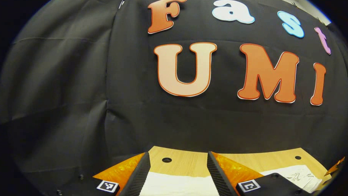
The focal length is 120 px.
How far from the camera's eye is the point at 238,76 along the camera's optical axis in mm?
528

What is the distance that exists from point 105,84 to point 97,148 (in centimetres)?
43.6

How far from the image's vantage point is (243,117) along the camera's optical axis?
0.555m

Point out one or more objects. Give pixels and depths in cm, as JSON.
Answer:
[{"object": "desk", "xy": [186, 165], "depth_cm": 54.3}]

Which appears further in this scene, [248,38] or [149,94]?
[149,94]

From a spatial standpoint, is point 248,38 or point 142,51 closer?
point 248,38

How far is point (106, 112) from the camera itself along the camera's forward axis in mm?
648

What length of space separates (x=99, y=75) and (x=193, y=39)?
572mm

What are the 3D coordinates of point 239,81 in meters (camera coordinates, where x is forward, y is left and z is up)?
(0.528, -0.319, 0.097)

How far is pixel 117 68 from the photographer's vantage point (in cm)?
66.7

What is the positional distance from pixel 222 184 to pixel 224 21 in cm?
71.7

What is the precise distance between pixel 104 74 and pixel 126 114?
1.015ft

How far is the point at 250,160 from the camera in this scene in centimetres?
43.3

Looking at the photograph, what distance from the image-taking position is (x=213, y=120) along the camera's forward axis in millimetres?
612

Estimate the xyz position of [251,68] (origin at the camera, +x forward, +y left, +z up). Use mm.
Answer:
(485, -367, 168)

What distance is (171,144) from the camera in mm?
730

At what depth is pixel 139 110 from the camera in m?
0.742
